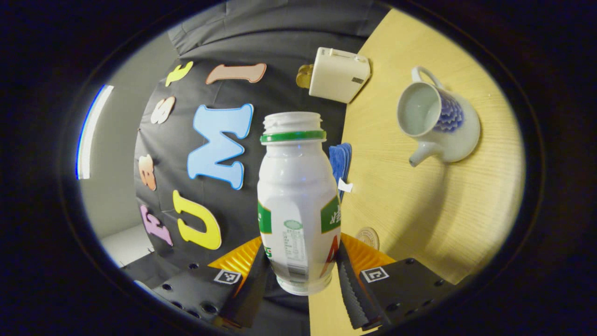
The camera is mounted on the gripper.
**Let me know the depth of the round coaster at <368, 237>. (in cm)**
Close to 23.8 cm.

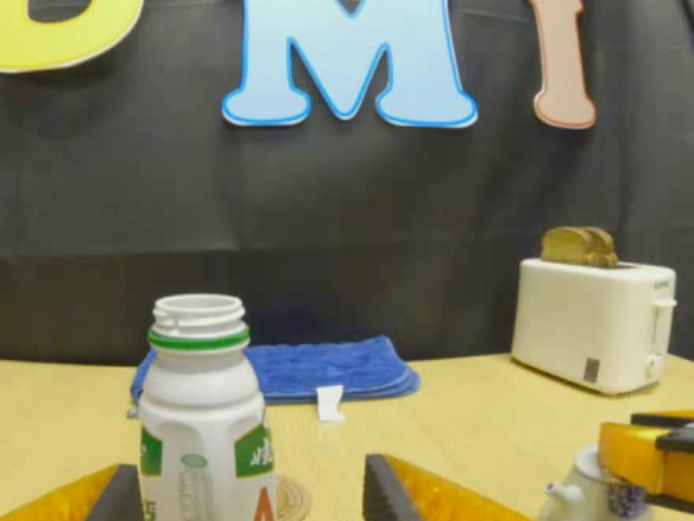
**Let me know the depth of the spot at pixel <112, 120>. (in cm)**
Close to 61.7 cm.

